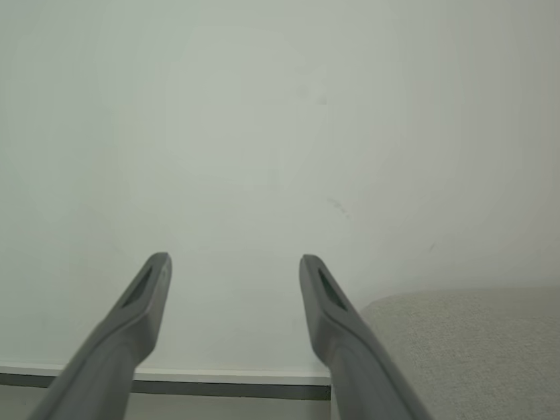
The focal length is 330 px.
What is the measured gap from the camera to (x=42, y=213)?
0.572 metres

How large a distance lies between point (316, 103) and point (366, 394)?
506 mm

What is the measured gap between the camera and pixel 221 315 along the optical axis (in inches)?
24.99

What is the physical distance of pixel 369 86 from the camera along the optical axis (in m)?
0.522

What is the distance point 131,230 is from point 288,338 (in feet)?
1.237

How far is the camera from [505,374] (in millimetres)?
305

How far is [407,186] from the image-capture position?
56.3 centimetres

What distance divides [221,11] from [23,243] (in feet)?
1.856

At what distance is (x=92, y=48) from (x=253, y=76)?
259 mm

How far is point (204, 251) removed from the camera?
23.45 inches

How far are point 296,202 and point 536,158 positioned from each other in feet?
1.224

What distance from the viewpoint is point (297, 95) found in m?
0.524

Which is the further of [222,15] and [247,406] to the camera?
[247,406]

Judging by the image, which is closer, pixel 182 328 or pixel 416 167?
pixel 416 167

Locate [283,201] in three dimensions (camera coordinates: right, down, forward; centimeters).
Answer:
(0.2, -1.4, 57.0)

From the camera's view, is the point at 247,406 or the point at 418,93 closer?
the point at 418,93

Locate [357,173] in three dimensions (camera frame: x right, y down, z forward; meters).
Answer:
(0.122, -0.058, 0.556)

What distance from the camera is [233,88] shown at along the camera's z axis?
0.521 metres

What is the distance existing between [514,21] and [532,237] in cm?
33.4

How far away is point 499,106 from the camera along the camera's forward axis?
1.733 ft

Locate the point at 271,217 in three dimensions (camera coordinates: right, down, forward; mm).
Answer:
(-17, 14, 578)
